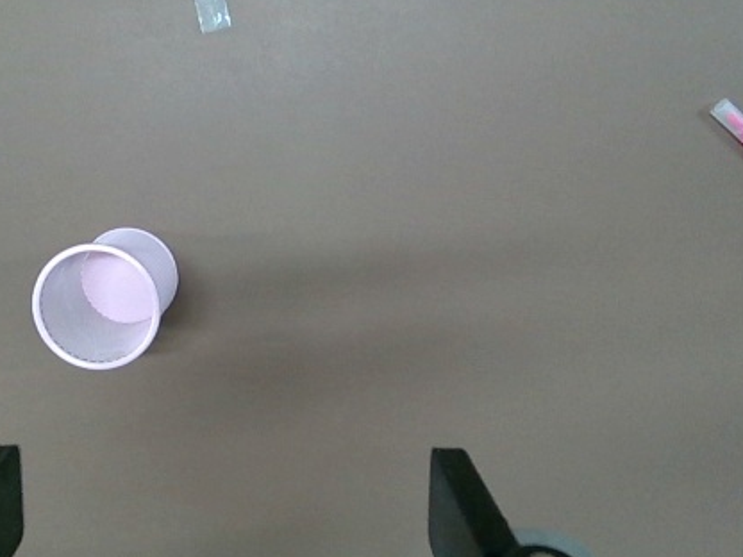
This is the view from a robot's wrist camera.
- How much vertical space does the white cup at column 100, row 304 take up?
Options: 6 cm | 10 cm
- 10 cm
